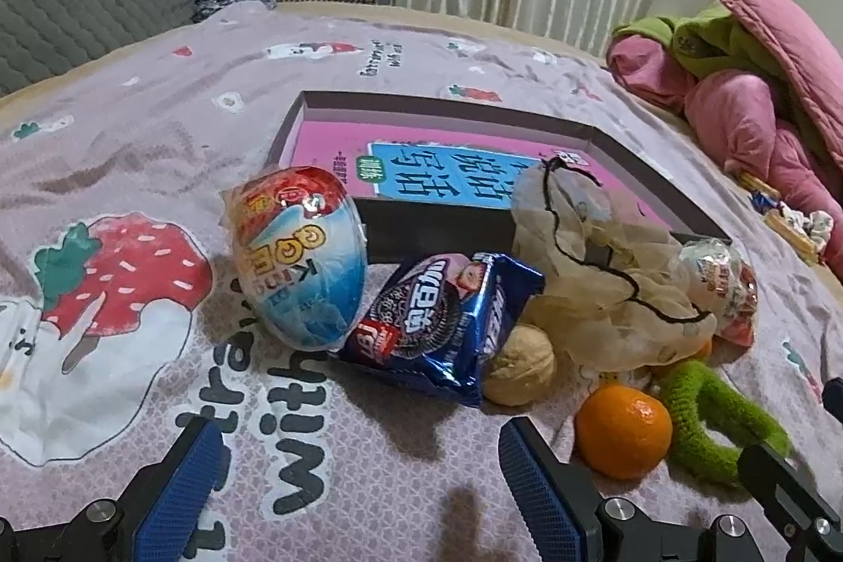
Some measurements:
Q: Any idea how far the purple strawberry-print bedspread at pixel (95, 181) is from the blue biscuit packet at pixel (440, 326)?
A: around 0.281 m
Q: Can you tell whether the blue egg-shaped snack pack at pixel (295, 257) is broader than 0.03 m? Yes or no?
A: yes
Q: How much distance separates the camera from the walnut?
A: around 0.154 m
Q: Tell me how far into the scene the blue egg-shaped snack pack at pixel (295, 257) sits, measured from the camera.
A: around 0.142 m
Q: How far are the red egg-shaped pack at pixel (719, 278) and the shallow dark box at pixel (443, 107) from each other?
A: around 0.291 m
